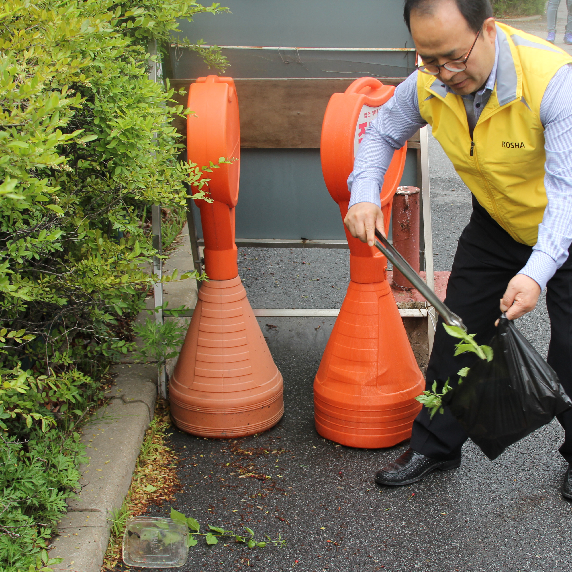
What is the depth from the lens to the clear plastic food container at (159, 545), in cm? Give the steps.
Edge pixels: (123, 542), (187, 542)
Actual size parallel to the image plane ≈ 21.6 cm
Size in the image = 187 − 123 = 64 px
Focal length ≈ 740 px
Distance from the camera = focal length × actual size / size in the image = 740 × 21.6 / 64 = 249.8 cm
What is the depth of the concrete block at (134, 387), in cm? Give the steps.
Edge pixels: (106, 394), (153, 414)
Actual size parallel to the image plane ≈ 22.5 cm
Size in the image = √((153 − 106)² + (414 − 394)²) = 51 px
Distance from the camera = focal length × actual size / size in the image = 740 × 22.5 / 51 = 326.5 cm
